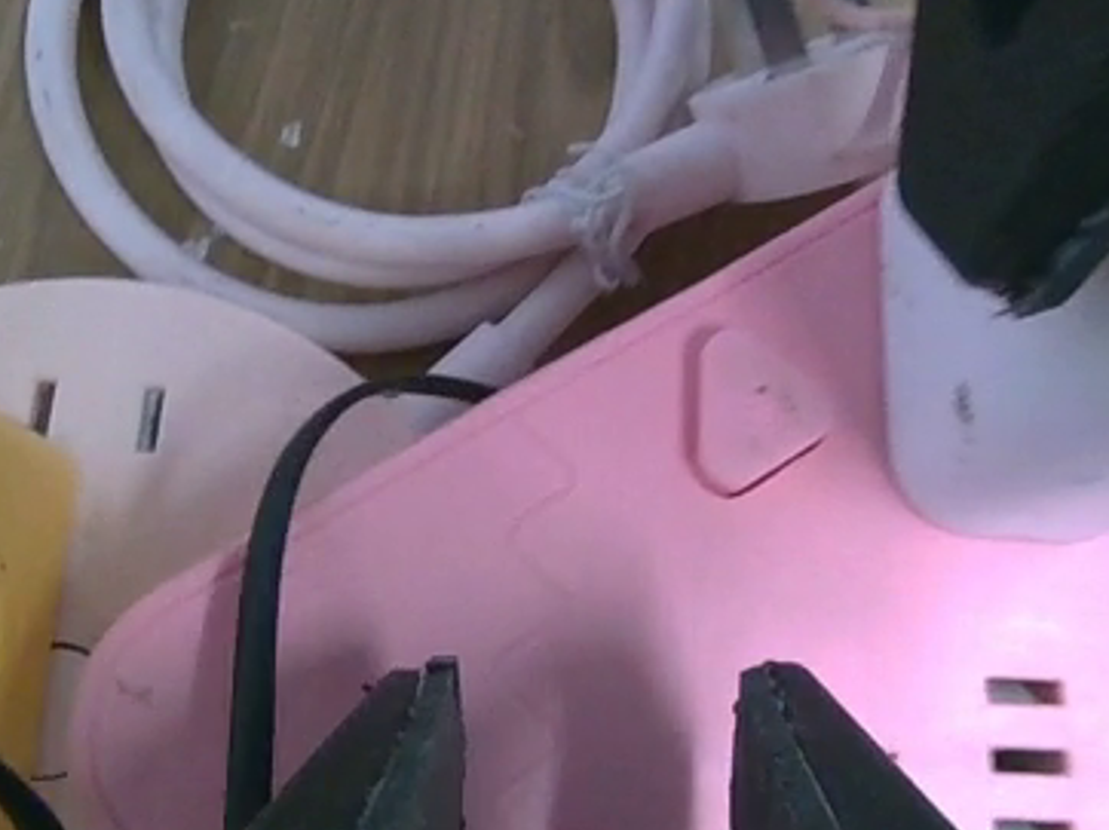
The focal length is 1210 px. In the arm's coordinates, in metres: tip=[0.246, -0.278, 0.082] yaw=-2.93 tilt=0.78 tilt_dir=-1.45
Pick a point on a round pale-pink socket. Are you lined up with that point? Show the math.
Round pale-pink socket: at (75, 393)
Where the gripper would land if lowered vertically: (589, 742)
Gap right in the image ≈ -0.058 m
Gap up in the image ≈ 0.040 m
Image right, in the arm's axes = (cos(yaw), sin(yaw)) = (cos(-2.93), sin(-2.93)) = (-0.978, -0.210)
Image up, in the arm's axes = (-sin(yaw), cos(yaw)) = (0.210, -0.978)
Move = gap right · image right + gap up · image up = -0.058 · (-0.978, -0.210) + 0.040 · (0.210, -0.978) = (0.065, -0.027) m
Goal = tip + move = (0.246, -0.278) + (0.065, -0.027) = (0.311, -0.305) m
Length of the move = √(0.065² + (-0.027)²) = 0.070 m
Lined up (within 0.02 m)? 0.070 ≥ 0.02, so no
